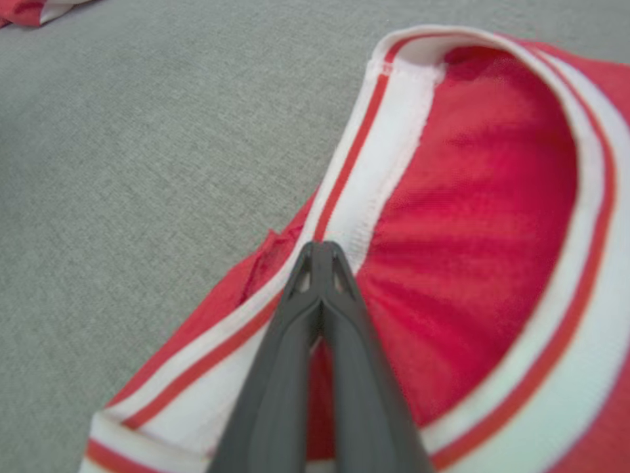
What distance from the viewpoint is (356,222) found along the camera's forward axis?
0.100 meters

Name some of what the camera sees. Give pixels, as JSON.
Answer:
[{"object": "garment", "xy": [483, 198]}]

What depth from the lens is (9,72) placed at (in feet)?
0.716

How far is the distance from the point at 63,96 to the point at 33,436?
0.178 m

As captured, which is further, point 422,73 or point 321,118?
point 321,118

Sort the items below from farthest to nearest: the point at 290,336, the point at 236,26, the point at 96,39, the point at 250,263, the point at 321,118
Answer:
1. the point at 96,39
2. the point at 236,26
3. the point at 321,118
4. the point at 250,263
5. the point at 290,336

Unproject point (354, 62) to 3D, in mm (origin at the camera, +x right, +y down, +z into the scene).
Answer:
(19, -83, 150)

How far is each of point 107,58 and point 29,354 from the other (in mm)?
174

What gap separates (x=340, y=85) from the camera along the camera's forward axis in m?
0.143

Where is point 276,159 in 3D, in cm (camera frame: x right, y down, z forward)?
(-1.5, -3.1, 12.9)

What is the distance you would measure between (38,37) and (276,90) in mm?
231

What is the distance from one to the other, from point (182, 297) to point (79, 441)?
0.053 metres

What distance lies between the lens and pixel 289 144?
13.1cm

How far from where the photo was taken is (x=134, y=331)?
0.108 m

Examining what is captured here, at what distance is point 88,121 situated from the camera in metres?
0.167

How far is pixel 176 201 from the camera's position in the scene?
12.9 cm

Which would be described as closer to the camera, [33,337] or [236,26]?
[33,337]

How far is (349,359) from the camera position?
0.066 m
